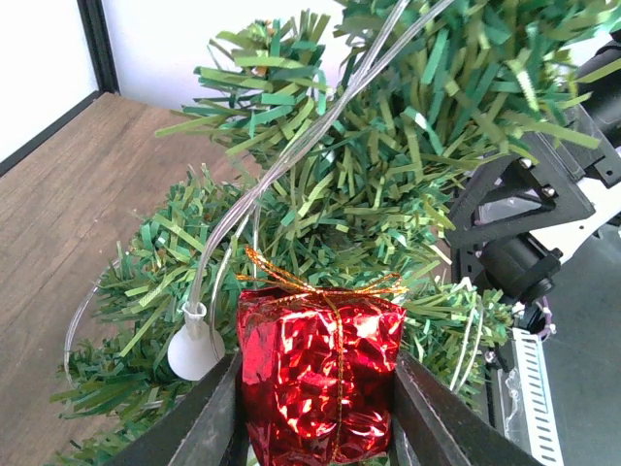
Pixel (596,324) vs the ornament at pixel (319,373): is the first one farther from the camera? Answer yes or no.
Yes.
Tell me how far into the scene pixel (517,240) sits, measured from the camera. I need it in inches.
Around 18.2 in.
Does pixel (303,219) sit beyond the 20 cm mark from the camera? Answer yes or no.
No.
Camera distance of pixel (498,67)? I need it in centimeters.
That's 7.4 cm.
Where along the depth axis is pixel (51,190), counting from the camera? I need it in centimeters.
Its depth is about 56.5 cm.
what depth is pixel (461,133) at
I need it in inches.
The camera is 3.4 in from pixel (461,133).
